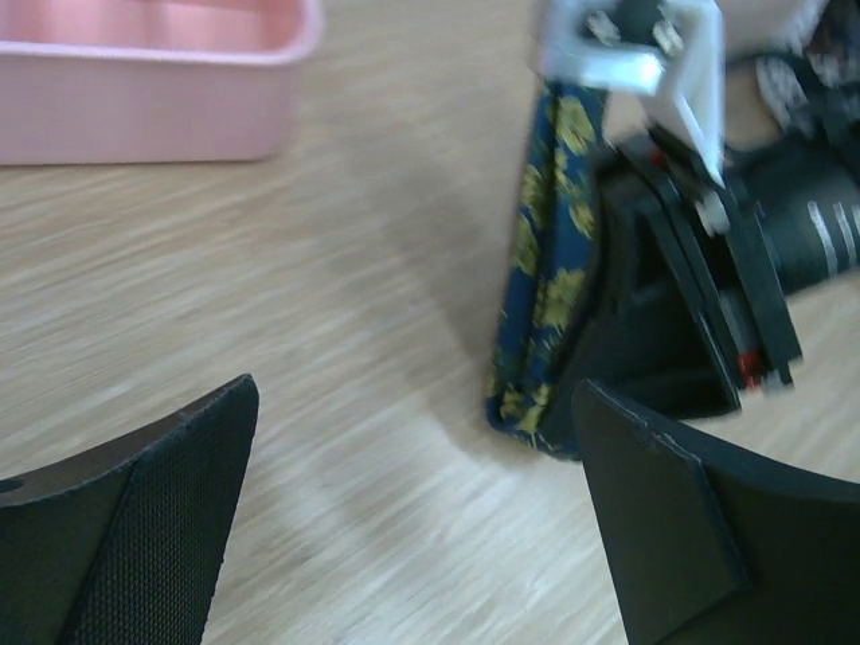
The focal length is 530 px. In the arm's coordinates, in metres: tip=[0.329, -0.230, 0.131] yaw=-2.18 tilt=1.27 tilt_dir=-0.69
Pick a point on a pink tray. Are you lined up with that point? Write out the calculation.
Pink tray: at (112, 81)
Going straight down, the gripper lands at: (357, 451)
Gap right in the image ≈ -0.115 m
Gap up in the image ≈ 0.130 m
Image right, in the arm's axes = (cos(yaw), sin(yaw)) = (cos(-2.18), sin(-2.18)) = (-0.572, -0.820)
Image up, in the arm's axes = (-sin(yaw), cos(yaw)) = (0.820, -0.572)
Move = gap right * image right + gap up * image up = -0.115 * (-0.572, -0.820) + 0.130 * (0.820, -0.572) = (0.172, 0.020) m
New position = tip + move = (0.329, -0.230) + (0.172, 0.020) = (0.501, -0.210) m
Length of the move = sqrt(0.172^2 + 0.020^2) = 0.173 m
Lined up (within 0.02 m)? 0.173 >= 0.02, so no
